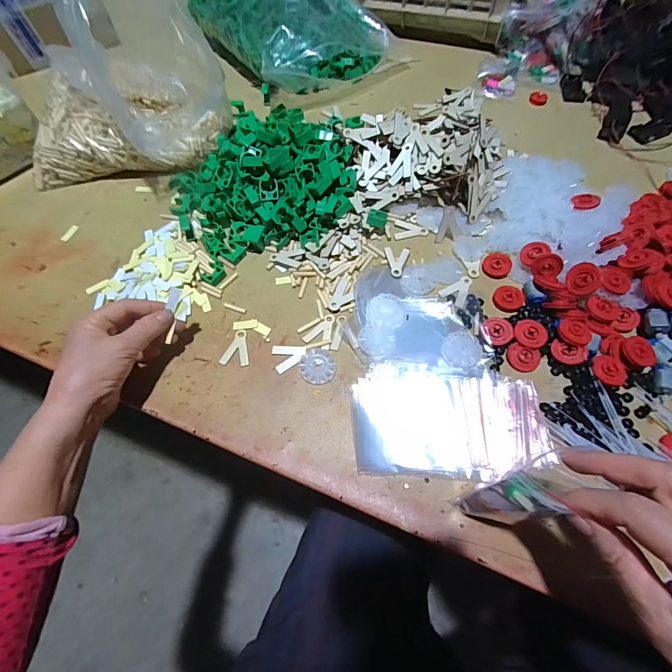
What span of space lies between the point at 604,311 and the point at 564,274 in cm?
5.8

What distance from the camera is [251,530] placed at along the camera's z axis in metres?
0.94

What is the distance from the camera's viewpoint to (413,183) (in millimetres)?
463

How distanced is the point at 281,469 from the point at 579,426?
286 millimetres

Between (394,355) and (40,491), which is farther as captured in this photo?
(394,355)

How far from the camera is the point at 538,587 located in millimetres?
279

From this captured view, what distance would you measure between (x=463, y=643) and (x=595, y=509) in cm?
34.7

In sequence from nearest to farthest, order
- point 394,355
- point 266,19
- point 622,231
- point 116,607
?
point 394,355 → point 622,231 → point 266,19 → point 116,607

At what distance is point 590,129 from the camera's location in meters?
0.55

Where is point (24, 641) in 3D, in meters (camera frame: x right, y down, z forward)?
(-0.224, 0.220, 0.254)

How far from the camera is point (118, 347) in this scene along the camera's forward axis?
12.64 inches

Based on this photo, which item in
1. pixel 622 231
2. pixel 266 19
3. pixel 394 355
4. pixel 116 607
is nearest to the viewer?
pixel 394 355

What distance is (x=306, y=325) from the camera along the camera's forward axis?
1.311 feet

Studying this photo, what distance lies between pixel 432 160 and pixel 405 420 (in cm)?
33.2

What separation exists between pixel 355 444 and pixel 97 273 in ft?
1.26

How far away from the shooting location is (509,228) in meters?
0.44

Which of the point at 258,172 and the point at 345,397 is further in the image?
the point at 258,172

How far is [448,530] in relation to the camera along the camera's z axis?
0.987ft

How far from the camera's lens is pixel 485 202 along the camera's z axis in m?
0.45

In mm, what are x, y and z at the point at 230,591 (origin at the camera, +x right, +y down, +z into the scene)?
(-262, 634, 874)

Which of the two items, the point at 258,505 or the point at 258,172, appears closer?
the point at 258,172

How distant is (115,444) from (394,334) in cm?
100.6

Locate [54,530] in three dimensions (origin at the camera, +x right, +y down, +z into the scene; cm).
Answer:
(-21.8, 15.1, 27.4)
